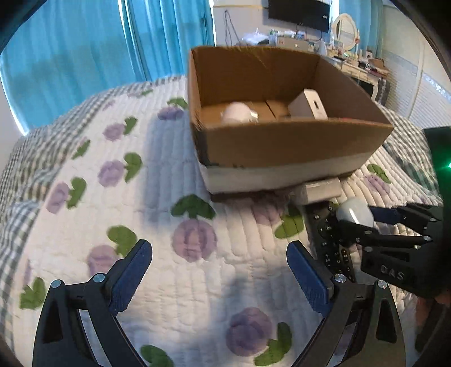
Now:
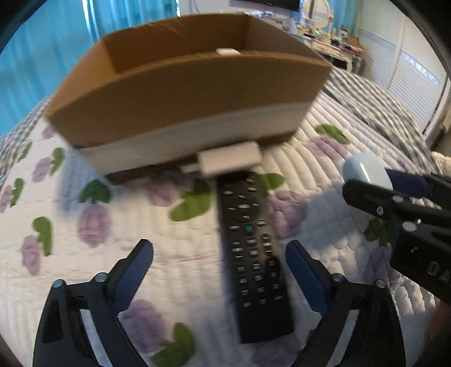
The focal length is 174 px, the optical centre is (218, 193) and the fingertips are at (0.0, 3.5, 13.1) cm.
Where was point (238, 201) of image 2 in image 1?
[325, 223]
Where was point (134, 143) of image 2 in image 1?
[261, 172]
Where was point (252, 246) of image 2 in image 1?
[336, 258]
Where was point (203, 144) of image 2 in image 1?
[307, 178]
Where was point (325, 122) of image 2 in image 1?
[373, 162]
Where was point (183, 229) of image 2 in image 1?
[285, 245]
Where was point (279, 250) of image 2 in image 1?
[352, 261]
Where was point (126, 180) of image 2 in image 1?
[227, 198]
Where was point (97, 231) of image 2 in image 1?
[198, 245]
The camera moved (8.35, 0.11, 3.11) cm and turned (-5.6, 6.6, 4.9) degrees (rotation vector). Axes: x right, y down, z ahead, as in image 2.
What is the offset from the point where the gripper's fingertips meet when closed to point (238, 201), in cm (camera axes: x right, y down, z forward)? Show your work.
Same point in image 1: (325, 223)
Lens distortion: too large to triangulate
Estimated depth ≈ 15.0 cm
Right of the camera = (x - centre x) * depth / focal length = (238 - 218) * 15.0 / 174 = 1.7 cm
Down from the camera = (y - centre y) * depth / focal length = (201 - 193) * 15.0 / 174 = 0.7 cm
Offset = (right, down, depth) - fingertips = (1.7, 0.7, 15.0) - (0.0, 3.5, 13.1) = (1.7, -2.8, 1.9) cm
Between the fingers? no
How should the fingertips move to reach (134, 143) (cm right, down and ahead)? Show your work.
Same point in image 1: (261, 172)
Lens distortion: too large to triangulate
Estimated depth ≈ 11.2 cm
Right of the camera ≈ -6.1 cm
Down from the camera ≈ -3.6 cm
Offset = (right, down, depth) - fingertips = (-6.1, -3.6, 11.2) - (0.0, 3.5, 13.1) = (-6.1, -7.1, -1.9) cm
Between the fingers? no
